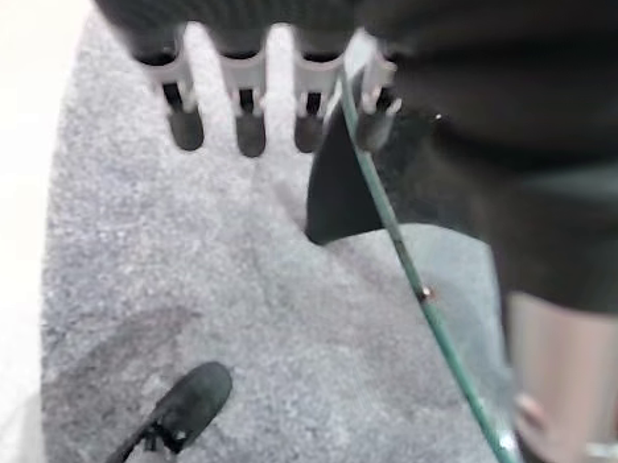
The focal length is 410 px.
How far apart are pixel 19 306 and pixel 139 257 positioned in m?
0.173

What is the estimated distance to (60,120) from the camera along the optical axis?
648 mm

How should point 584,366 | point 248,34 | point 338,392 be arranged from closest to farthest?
point 584,366, point 248,34, point 338,392

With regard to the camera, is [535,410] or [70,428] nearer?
[535,410]

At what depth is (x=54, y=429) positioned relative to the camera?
509 mm

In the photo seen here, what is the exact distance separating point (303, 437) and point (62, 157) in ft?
1.844

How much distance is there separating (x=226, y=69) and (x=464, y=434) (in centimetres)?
70.7

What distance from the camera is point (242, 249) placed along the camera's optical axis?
26.07 inches

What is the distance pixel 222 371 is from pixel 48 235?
32.4 cm

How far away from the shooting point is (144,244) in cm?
61.6

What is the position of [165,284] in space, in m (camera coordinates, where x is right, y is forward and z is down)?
(-0.216, 0.604, 0.080)

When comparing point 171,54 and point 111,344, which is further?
point 111,344

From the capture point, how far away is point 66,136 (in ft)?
2.099

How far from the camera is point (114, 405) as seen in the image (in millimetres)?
533

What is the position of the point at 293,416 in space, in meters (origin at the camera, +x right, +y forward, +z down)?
(-0.022, 0.594, 0.271)

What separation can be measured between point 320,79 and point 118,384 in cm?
55.0

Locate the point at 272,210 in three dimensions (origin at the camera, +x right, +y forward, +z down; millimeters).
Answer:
(-63, 705, -36)

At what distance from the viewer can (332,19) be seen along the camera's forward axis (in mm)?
84

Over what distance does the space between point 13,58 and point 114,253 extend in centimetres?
38.7

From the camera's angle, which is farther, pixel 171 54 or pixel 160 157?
pixel 160 157

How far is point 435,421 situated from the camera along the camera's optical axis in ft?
2.159

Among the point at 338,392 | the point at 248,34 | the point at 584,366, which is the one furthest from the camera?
the point at 338,392

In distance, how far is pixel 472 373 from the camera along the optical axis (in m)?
0.279
